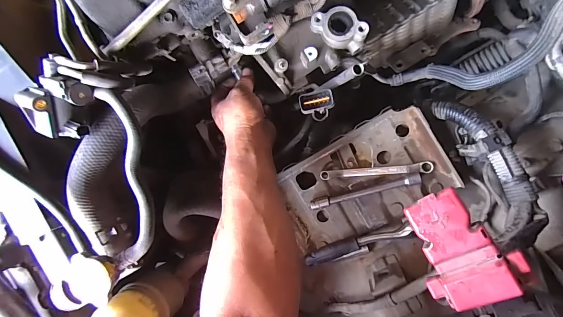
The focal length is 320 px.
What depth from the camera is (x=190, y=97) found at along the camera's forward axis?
0.479 m

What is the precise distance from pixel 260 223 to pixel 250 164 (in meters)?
0.079

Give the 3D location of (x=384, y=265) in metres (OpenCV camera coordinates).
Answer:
(0.153, 0.160, 0.471)

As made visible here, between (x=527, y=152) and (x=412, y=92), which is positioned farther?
(x=412, y=92)

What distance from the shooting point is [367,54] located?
483 mm

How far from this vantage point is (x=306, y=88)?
47.9 cm

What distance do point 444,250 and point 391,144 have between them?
0.228 m

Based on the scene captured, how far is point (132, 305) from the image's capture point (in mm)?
374

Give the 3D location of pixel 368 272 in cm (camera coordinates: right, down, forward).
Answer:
(13.2, 17.2, 47.8)

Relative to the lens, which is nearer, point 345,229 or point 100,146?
point 100,146

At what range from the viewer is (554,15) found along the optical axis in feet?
0.914

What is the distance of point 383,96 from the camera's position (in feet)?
2.021

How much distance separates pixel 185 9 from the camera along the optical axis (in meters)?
0.332

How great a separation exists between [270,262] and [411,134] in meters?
0.288

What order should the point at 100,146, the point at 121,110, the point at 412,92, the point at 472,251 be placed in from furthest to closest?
the point at 412,92
the point at 100,146
the point at 121,110
the point at 472,251

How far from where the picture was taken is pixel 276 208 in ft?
1.236

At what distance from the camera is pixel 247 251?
334mm

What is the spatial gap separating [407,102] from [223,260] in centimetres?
45.6

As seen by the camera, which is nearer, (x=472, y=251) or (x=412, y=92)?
(x=472, y=251)

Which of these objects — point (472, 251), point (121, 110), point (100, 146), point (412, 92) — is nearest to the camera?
point (472, 251)

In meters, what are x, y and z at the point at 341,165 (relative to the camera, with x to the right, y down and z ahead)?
(0.095, 0.011, 0.501)

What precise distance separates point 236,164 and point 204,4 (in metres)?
0.181

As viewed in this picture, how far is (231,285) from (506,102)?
0.457 meters
